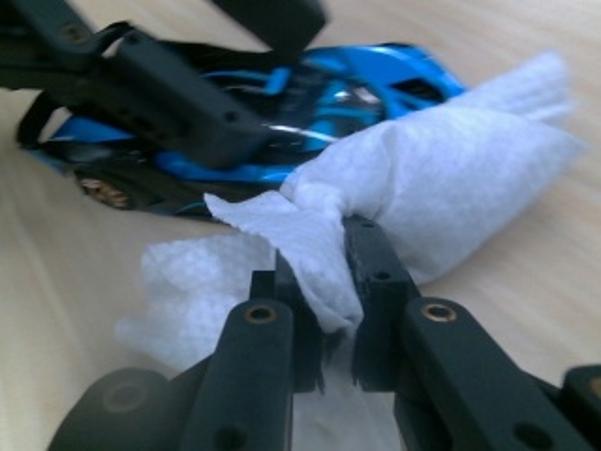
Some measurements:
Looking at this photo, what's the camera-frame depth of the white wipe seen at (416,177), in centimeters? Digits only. 8.7
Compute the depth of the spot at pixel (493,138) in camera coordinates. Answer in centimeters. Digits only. 8.8
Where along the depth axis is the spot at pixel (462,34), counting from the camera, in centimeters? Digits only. 17.0
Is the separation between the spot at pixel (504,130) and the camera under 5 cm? No
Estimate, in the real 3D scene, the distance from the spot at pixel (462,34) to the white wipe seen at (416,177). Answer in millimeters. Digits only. 117
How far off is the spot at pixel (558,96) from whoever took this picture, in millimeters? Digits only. 97
